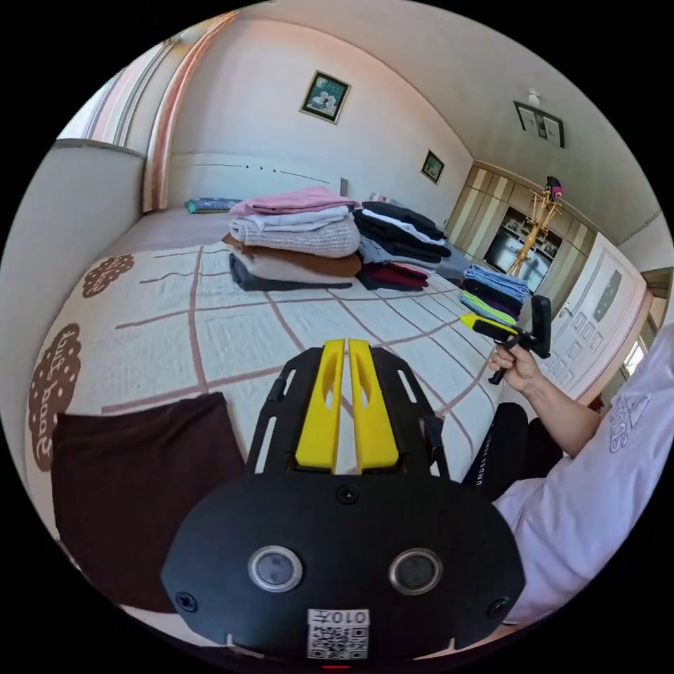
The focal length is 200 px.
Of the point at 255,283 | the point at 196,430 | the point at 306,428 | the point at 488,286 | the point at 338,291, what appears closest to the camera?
the point at 306,428

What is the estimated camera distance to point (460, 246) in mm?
3485

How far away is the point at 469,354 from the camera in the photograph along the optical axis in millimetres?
623

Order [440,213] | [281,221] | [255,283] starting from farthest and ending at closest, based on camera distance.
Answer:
[440,213] > [255,283] > [281,221]

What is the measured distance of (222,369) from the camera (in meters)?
0.33

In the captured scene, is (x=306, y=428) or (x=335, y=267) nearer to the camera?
(x=306, y=428)

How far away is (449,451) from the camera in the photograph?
0.33 meters

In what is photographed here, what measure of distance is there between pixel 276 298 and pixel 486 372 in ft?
2.45

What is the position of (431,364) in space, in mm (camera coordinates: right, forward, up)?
(256, 508, -59)

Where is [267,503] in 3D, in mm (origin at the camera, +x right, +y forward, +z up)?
(-21, 43, -46)

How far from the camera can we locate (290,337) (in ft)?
1.45

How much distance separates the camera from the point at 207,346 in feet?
1.15

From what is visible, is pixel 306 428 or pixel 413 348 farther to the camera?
pixel 413 348

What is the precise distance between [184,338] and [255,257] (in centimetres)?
26.7

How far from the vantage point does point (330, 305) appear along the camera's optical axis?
587 mm

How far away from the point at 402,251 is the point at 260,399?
0.69 metres

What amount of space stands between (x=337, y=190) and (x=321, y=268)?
6.070 feet

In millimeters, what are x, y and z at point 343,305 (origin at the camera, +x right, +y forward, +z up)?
(14, 612, 121)

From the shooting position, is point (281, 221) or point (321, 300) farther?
point (321, 300)

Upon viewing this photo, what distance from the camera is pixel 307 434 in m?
0.07

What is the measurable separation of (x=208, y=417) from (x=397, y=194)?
10.012 feet

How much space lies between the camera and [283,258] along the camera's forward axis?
19.37 inches

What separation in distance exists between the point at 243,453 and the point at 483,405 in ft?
1.94
